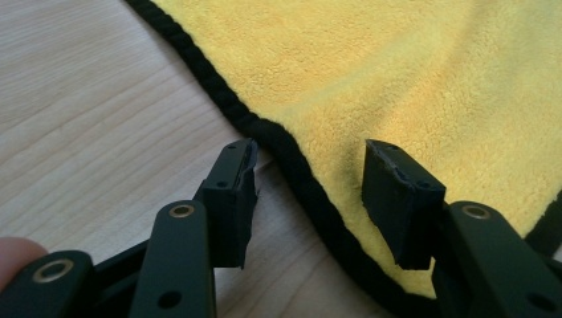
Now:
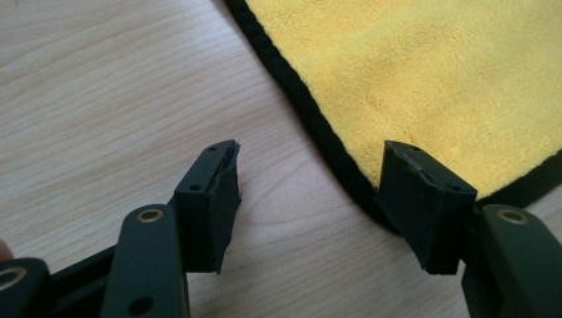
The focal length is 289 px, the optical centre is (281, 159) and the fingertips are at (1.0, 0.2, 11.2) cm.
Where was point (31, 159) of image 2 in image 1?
out of view
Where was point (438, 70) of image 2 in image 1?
[422, 117]
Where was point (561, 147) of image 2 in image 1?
[559, 189]
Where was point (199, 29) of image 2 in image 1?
[163, 103]
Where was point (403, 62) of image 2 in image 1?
[393, 112]
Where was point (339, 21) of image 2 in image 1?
[321, 74]
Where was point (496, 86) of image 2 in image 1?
[483, 127]
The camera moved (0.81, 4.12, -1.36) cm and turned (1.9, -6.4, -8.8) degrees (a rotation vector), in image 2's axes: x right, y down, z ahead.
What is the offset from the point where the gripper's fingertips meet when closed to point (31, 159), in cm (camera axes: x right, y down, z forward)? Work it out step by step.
Match in image 1: out of view, so can't triangulate
Depth by eye ≈ 11.9 cm
Right of the camera = (x − centre x) × depth / focal length = (31 − 281) × 11.9 / 289 = -10.3 cm
Down from the camera = (y − centre y) × depth / focal length = (159 − 159) × 11.9 / 289 = 0.0 cm
Offset = (right, down, depth) − fingertips = (-10.3, 0.0, 11.9) − (1.0, 0.2, 11.2) = (-11.3, -0.2, 0.7) cm
Between the fingers? no
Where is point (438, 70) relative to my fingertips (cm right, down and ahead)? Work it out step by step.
Match in image 1: (422, 117)
Lens distortion: small
Corrected for the turn = (422, 117) rotated by (-1.9, 6.4, 8.8) degrees = (468, 150)
Parallax in y = 150 − 70 = 80 px
Pixels from centre = 150 − 159 = -9 px
Depth = (focal length × move down − pixels from centre × move ahead) / parallax = (289 × 4.12 − (-9) × (-1.36)) / 80 = (1190.68 − 12.24) / 80 = 1178.44 / 80 = 14.7 cm
Right of the camera = (x − centre x) × depth / focal length = (438 − 281) × 14.7 / 289 = 8.0 cm
Down from the camera = (y − centre y) × depth / focal length = (70 − 159) × 14.7 / 289 = -4.5 cm
Offset = (right, down, depth) − fingertips = (8.0, -4.5, 14.7) − (1.0, 0.2, 11.2) = (7.0, -4.7, 3.5) cm
Between the fingers? no
